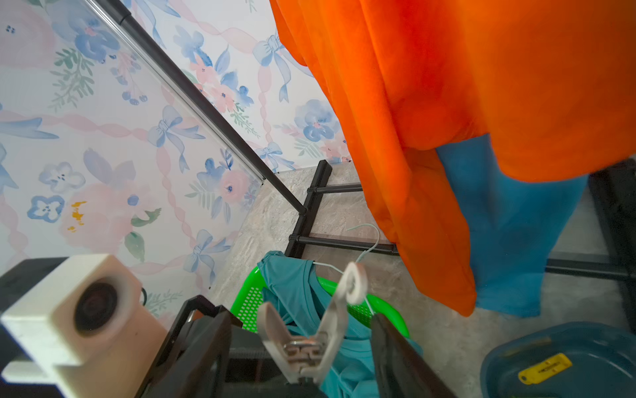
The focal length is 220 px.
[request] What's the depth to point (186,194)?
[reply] Roughly 0.778 m.
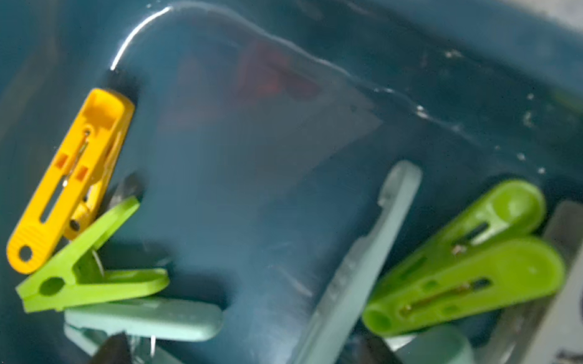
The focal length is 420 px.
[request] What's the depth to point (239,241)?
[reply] Roughly 0.134 m.
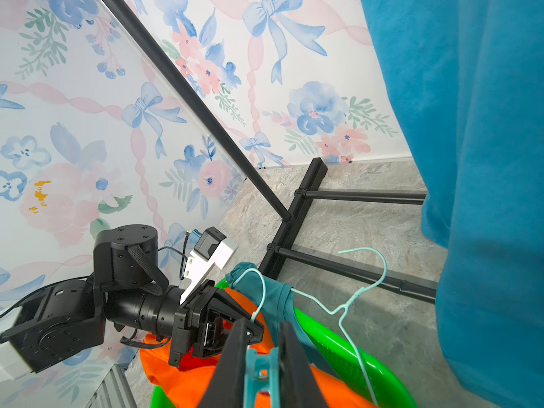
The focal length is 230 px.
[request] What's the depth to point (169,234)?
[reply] Roughly 0.745 m.
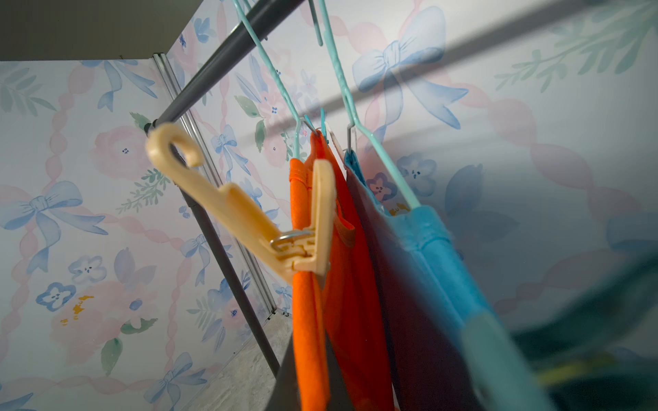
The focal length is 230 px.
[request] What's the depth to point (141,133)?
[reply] Roughly 0.685 m.
